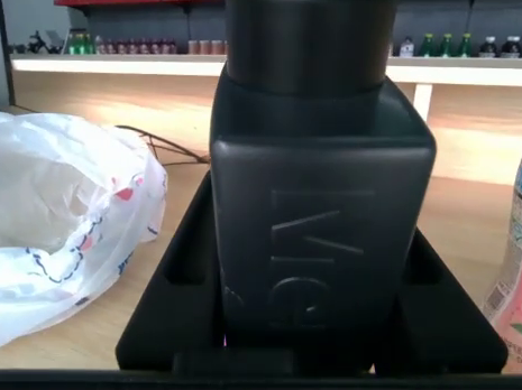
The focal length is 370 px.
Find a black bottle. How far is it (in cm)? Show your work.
Pixel: (323, 141)
Endpoints: (212, 178), (428, 178)
Size in pixels = 428 - 212 = 216 px
Real size ~ 3.5 cm
Distance from the camera = focal length * real size / size in pixels = 370 * 3.5 / 216 = 6.0 cm
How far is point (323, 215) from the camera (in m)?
0.062
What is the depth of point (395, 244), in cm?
6.6
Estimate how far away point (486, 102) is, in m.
0.490
